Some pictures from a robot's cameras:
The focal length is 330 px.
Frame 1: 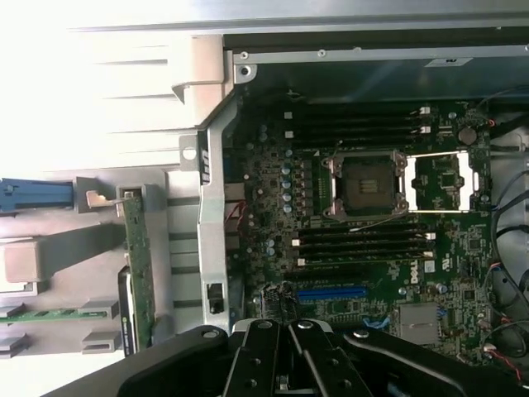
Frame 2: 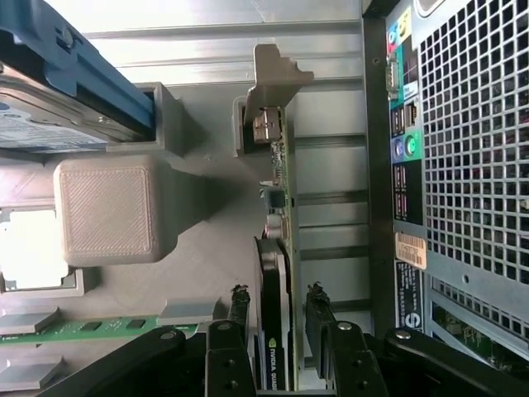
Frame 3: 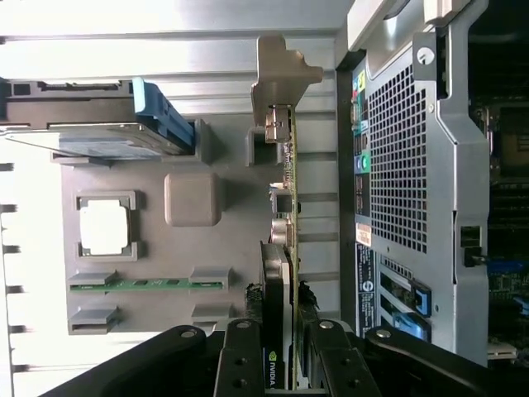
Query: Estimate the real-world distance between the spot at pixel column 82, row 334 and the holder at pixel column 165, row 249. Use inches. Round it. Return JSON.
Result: {"estimate_in": 4}
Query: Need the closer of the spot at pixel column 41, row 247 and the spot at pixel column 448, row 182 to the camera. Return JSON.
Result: {"estimate": "spot at pixel column 448, row 182"}
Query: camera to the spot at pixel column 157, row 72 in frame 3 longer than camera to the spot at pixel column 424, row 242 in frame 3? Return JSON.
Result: {"estimate": true}
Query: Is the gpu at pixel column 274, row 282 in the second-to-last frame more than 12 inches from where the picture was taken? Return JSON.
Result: {"estimate": false}
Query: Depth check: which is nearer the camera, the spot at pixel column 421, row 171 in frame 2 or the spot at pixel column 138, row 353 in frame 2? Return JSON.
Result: {"estimate": "spot at pixel column 138, row 353 in frame 2"}
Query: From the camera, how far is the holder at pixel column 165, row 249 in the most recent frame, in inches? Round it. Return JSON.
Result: {"estimate_in": 12}
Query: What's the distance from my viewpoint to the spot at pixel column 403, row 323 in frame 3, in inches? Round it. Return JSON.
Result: {"estimate_in": 8}
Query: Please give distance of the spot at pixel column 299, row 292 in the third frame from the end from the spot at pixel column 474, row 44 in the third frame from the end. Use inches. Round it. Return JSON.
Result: {"estimate_in": 11}
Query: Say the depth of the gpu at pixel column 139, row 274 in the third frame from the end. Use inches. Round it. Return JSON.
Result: {"estimate_in": 12}
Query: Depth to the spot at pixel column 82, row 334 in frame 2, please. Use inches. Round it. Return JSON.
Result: {"estimate_in": 8}
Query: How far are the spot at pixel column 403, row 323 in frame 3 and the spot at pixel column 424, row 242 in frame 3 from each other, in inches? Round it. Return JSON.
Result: {"estimate_in": 2}
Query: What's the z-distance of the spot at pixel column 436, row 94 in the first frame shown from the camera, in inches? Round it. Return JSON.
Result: {"estimate_in": 13}
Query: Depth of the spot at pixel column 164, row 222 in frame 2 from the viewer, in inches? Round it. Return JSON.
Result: {"estimate_in": 3}
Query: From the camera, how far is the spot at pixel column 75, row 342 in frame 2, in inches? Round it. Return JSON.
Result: {"estimate_in": 9}
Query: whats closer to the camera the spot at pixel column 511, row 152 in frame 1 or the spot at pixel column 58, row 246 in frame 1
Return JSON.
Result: {"estimate": "spot at pixel column 58, row 246 in frame 1"}
